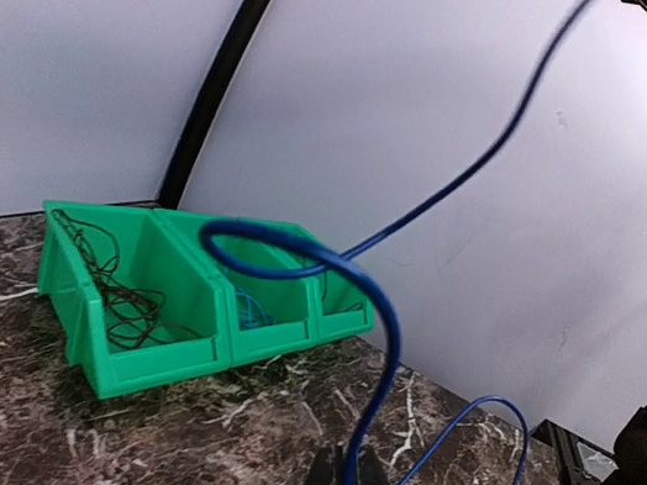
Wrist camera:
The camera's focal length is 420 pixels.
Depth comparison of pixel (343, 397) and pixel (335, 226): the farther is pixel (335, 226).
The photo places pixel (101, 449) at a depth of 230 mm.
Pixel (559, 73) is at a depth of 485 mm.
